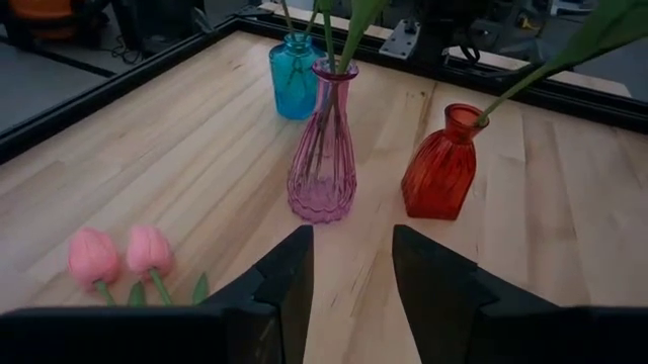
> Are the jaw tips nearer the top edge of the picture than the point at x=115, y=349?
Yes.
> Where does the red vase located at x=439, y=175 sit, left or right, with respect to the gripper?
Right, I think.
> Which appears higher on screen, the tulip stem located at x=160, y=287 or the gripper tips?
The gripper tips are higher in the 2D image.
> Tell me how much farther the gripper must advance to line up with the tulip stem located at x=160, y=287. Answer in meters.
Close to 0.116m.
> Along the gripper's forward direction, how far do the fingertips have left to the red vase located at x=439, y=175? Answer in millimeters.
Roughly 189mm ahead of the tips.
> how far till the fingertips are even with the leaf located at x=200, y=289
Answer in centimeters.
12.0cm from the fingertips.
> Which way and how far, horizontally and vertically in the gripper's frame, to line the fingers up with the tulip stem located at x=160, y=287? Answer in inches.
Move the gripper 5.5in left and 4.3in down.
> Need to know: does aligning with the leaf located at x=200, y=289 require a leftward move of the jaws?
yes
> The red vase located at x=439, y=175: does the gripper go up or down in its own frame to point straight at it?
Move the gripper down.
